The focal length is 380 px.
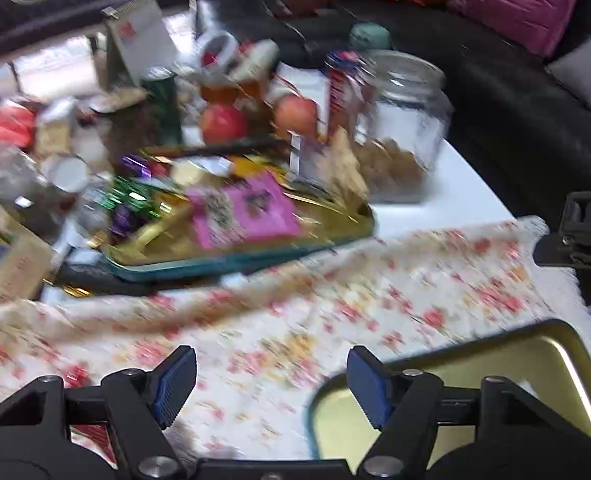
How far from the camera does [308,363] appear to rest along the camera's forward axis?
347mm

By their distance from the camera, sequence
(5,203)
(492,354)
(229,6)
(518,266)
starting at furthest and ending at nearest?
(229,6)
(518,266)
(5,203)
(492,354)

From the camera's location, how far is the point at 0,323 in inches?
11.67

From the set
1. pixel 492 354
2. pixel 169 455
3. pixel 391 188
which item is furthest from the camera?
pixel 391 188

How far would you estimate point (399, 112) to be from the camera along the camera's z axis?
1.439 ft

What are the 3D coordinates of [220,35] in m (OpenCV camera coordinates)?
(-0.146, -0.421, 0.693)

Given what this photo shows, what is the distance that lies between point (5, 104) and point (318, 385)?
2.479 feet

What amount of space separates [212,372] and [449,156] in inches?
21.33

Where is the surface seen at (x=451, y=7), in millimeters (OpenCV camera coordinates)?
(728, -1079, 1426)

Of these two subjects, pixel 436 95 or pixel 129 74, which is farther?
pixel 129 74

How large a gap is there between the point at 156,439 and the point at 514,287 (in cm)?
46.8

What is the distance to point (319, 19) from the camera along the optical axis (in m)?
1.089

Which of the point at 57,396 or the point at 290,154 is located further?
the point at 290,154

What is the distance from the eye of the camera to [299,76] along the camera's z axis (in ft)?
2.800

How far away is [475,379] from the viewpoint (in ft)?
1.089

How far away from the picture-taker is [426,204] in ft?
1.756

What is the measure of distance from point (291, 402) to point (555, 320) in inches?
11.80

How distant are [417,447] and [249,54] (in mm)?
779

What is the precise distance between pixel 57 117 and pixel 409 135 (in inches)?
22.62

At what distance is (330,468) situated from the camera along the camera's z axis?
0.059 m

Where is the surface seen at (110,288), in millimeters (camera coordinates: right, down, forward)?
(-195, 49, 368)

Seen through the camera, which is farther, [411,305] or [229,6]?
[229,6]

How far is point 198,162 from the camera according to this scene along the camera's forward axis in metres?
0.435
